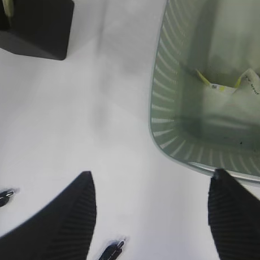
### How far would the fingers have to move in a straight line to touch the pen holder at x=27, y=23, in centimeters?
The gap is 21.6 cm.

